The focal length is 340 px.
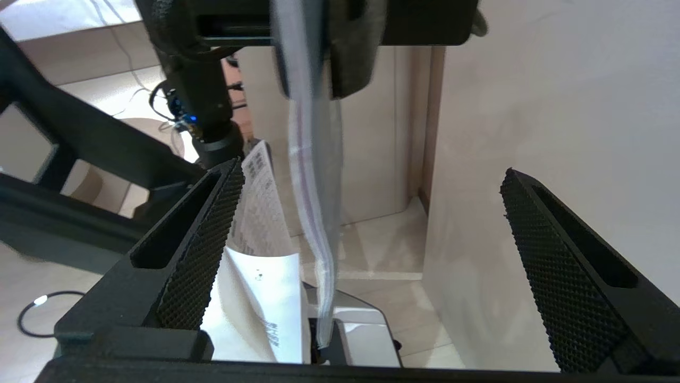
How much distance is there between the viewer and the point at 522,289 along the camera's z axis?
0.49 metres

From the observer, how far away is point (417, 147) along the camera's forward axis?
106.0cm

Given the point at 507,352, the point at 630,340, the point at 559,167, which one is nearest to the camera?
the point at 630,340

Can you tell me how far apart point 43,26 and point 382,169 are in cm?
193.3

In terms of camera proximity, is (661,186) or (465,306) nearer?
(661,186)

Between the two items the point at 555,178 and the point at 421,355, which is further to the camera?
the point at 421,355

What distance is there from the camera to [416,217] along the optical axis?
1163 millimetres

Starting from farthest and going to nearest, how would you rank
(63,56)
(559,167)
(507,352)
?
1. (63,56)
2. (507,352)
3. (559,167)

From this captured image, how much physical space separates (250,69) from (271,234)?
1.717ft

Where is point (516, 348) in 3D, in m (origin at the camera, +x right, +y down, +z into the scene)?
(0.290, 0.256, 0.550)

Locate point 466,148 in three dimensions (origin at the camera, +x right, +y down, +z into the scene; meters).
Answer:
(0.197, -0.065, 0.523)

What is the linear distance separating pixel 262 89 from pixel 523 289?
2.206 ft

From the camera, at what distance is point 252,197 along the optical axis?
34.5cm

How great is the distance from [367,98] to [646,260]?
27.61 inches

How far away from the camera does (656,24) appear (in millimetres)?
229

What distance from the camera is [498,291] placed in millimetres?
558

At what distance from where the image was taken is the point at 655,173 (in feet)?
0.84

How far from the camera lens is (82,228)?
176 millimetres

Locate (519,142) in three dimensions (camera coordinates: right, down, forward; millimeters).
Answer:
(212, -56, 399)

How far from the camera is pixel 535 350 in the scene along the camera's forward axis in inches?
19.55

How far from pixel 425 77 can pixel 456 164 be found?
1.336ft

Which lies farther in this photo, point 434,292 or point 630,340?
point 434,292

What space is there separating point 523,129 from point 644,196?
0.462ft
